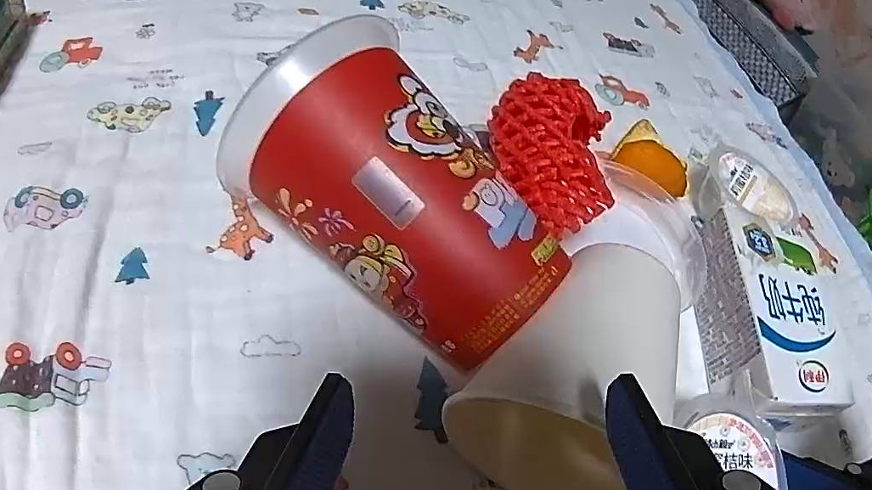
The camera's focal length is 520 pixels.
Quick check: width of the red noodle cup at x=338, y=139?
A: 64 millimeters B: 25 millimeters C: 40 millimeters
-> A
Can you measure the red noodle cup at x=338, y=139 to the milk carton at x=767, y=323?
A: 190 millimeters B: 55 millimeters C: 102 millimeters
-> A
